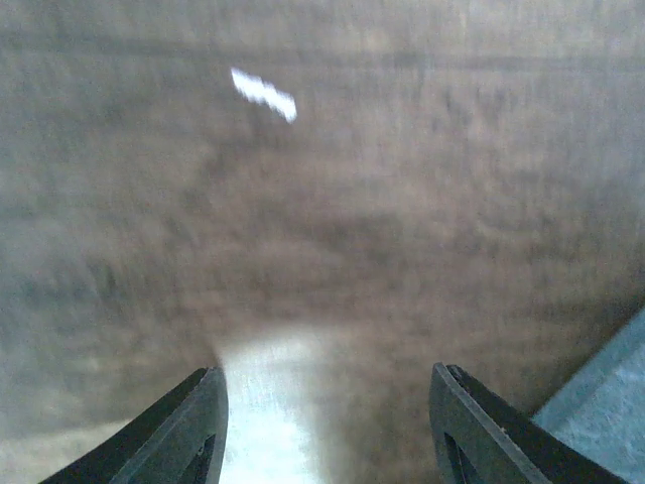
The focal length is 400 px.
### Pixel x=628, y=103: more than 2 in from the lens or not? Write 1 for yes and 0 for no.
1

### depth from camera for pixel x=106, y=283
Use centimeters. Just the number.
8.6

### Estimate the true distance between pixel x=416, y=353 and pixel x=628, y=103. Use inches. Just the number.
3.7

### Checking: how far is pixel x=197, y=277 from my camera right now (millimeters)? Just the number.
91

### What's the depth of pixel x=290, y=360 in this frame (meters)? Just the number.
0.102

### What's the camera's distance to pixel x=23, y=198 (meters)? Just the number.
0.079

